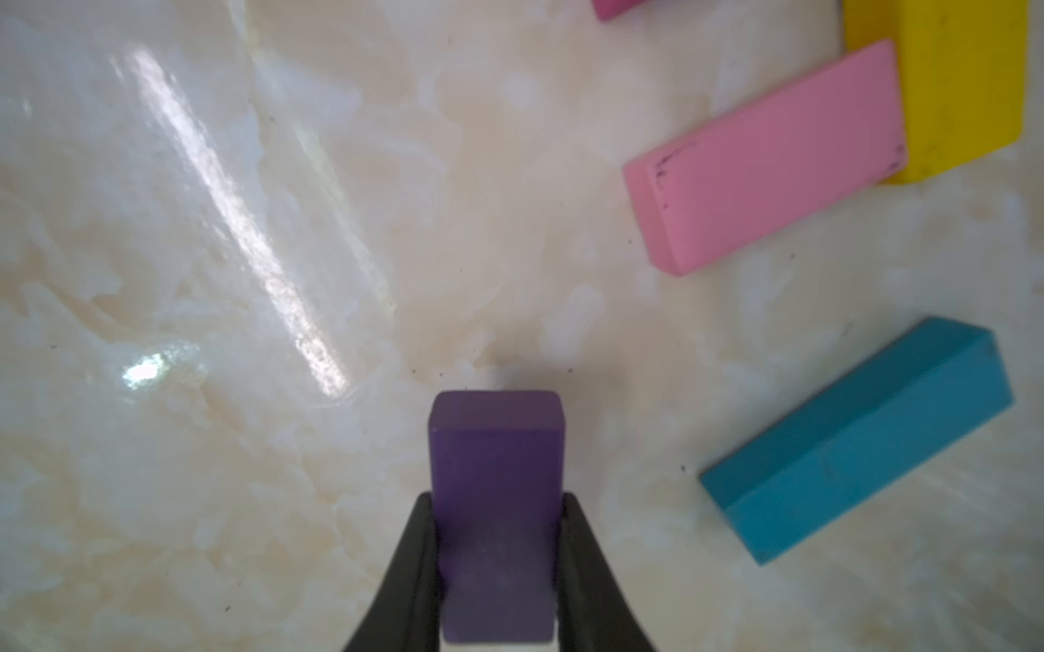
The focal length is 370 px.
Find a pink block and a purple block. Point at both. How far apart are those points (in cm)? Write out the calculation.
Pink block: pixel (813, 143), depth ≈ 8.8 cm
Purple block: pixel (495, 433), depth ≈ 7.6 cm
Offset in the image plane ≈ 9.9 cm
Depth offset = 8.8 − 7.6 = 1.2 cm
Straight-line distance = √(offset in the image plane² + depth offset²) = √(9.9² + 1.2²) = 10.0 cm
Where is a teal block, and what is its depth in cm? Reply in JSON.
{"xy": [930, 388], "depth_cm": 11.0}
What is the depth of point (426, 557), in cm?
7.4
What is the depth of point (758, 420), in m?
0.127
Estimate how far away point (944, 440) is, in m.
0.117
